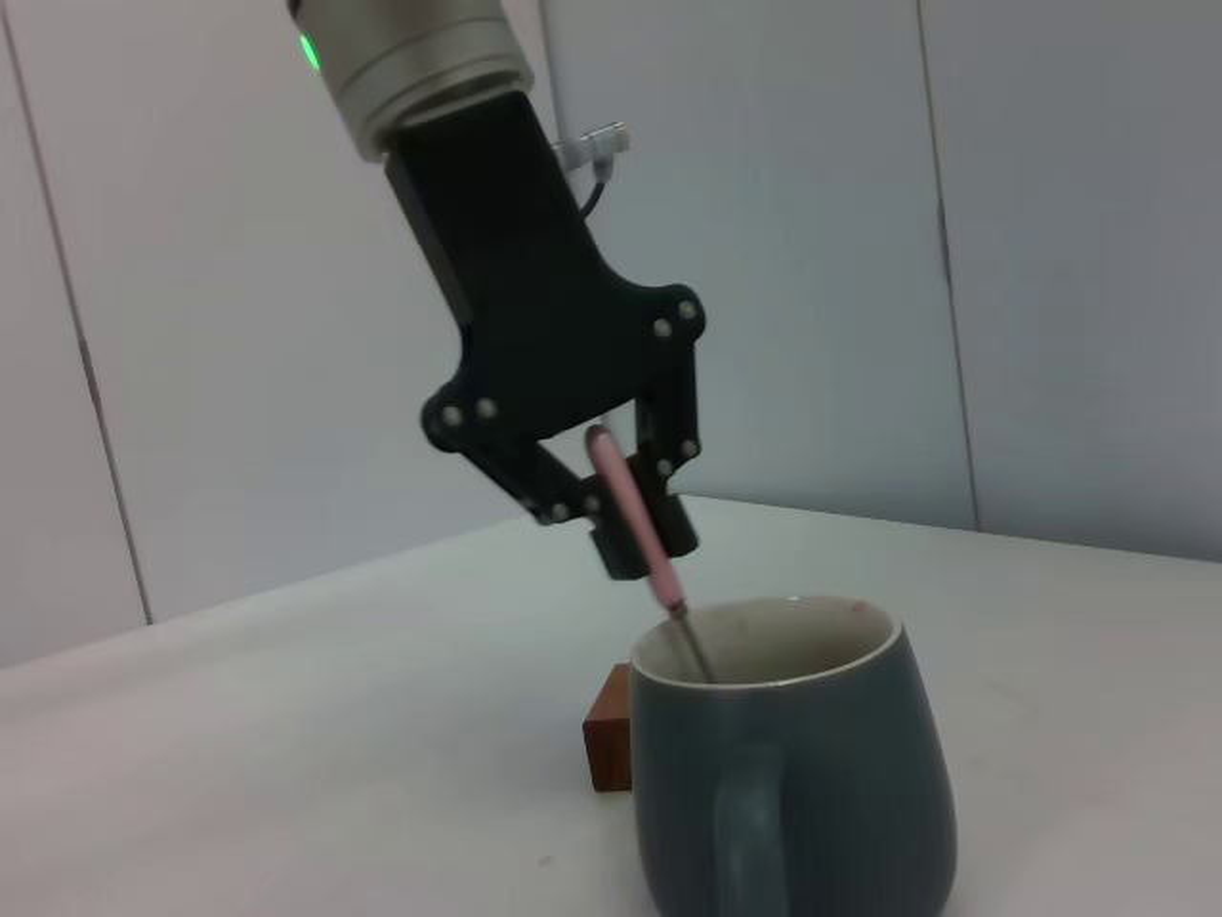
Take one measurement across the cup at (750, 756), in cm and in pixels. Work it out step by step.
Real size ≈ 8.7 cm
Endpoints: (632, 756), (942, 756)
Size in pixels = 942 − 632 = 310 px
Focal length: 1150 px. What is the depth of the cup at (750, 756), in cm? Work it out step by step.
Distance = focal length × real size ÷ size in pixels = 1150 × 8.7 ÷ 310 = 32.3 cm
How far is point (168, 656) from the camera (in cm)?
75.6
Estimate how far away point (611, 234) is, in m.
0.987
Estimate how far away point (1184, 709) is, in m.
0.456
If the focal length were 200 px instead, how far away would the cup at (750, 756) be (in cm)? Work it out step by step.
Distance = focal length × real size ÷ size in pixels = 200 × 8.7 ÷ 310 = 5.6 cm
